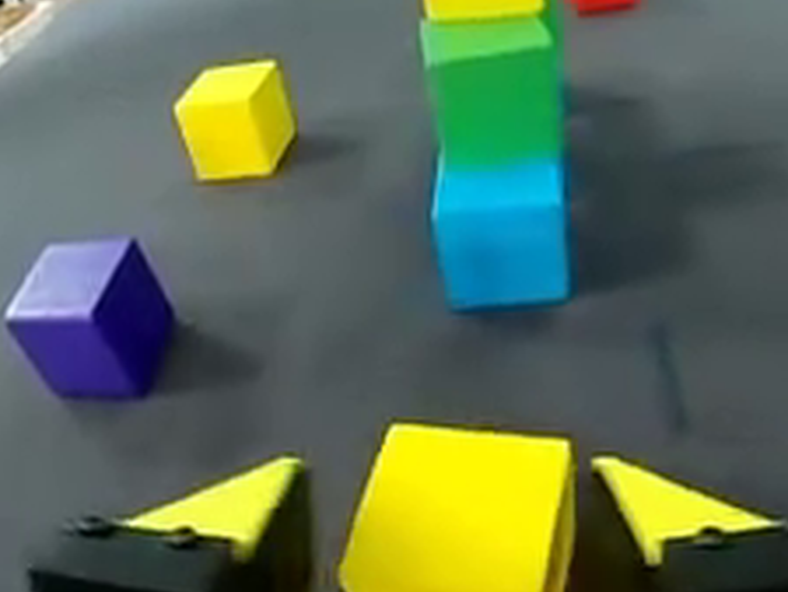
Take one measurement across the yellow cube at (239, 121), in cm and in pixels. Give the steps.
Actual size ≈ 3.9 cm
Edge pixels: (182, 133), (289, 112)
Size in the image = √((289 - 182)² + (133 - 112)²) = 109 px
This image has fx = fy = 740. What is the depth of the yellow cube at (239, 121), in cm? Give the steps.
Depth = focal length × actual size / size in the image = 740 × 3.9 / 109 = 26.5 cm
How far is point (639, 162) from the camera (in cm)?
22.4
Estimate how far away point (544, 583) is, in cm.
9.2
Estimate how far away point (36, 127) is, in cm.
32.7
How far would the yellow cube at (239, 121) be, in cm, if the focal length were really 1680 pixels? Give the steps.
Depth = focal length × actual size / size in the image = 1680 × 3.9 / 109 = 60.1 cm
